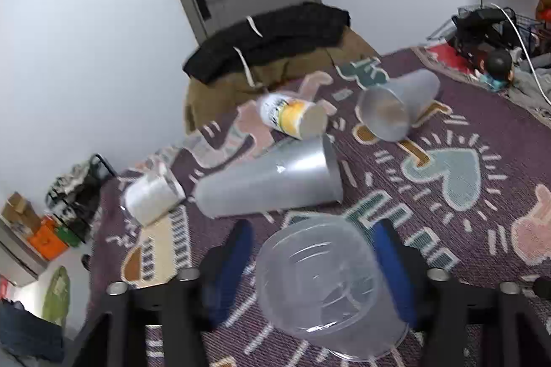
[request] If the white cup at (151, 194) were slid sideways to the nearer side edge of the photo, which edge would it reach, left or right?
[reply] left
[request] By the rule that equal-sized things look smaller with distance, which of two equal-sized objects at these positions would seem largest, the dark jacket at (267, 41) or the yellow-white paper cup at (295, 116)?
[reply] the yellow-white paper cup
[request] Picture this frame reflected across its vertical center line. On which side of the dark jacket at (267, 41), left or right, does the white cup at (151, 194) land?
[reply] right
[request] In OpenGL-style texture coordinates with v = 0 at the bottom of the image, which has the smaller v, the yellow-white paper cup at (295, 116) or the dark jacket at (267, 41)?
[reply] the yellow-white paper cup
